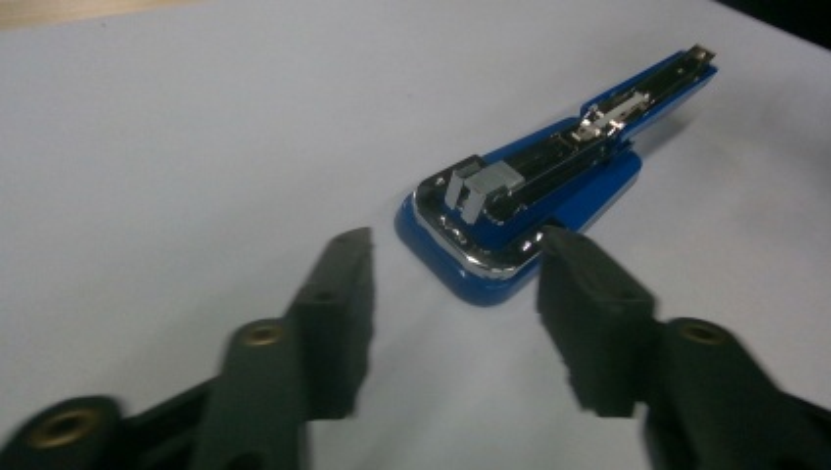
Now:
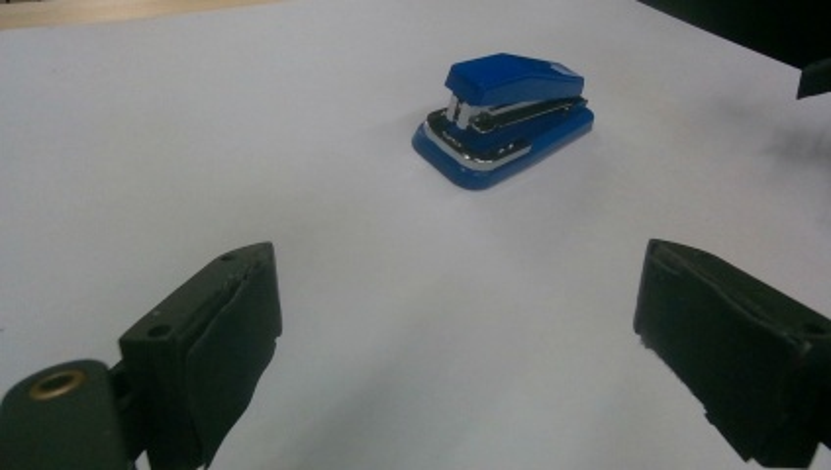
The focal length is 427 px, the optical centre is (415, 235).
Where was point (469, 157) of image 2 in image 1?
[479, 262]
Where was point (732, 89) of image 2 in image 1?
[801, 105]
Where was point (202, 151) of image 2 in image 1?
[70, 259]
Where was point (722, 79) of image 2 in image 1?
[787, 91]
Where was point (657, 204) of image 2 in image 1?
[739, 307]
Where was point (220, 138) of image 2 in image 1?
[103, 230]
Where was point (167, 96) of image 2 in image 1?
[30, 156]
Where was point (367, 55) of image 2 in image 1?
[337, 73]
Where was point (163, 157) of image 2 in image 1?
[0, 276]
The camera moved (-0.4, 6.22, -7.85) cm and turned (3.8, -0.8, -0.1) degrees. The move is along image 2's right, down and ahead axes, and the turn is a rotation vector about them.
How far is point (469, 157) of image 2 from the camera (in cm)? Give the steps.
Match in image 1: (479, 262)
Lens distortion: small
Corrected for the turn = (479, 262) rotated by (-3.8, 0.8, 0.1) degrees = (485, 291)
Shift in y = 291 − 157 = 134 px
Pixels from centre = 291 − 235 = 56 px
Depth = (focal length × move down − pixels from centre × move ahead) / shift = (427 × 6.22 − 56 × (-7.85)) / 134 = (2655.94 − (-439.6)) / 134 = 3095.54 / 134 = 23.1 cm
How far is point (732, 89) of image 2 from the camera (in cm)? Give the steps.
Match in image 1: (801, 105)
Lens distortion: small
Corrected for the turn = (801, 105) rotated by (-3.8, 0.8, 0.1) degrees = (805, 135)
Shift in x = 805 − 732 = 73 px
Pixels from centre = 805 − 415 = 390 px
Depth = (focal length × move right − pixels from centre × move ahead) / shift = (427 × (-0.4) − 390 × (-7.85)) / 73 = (-170.8 − (-3061.5)) / 73 = 2890.7 / 73 = 39.6 cm
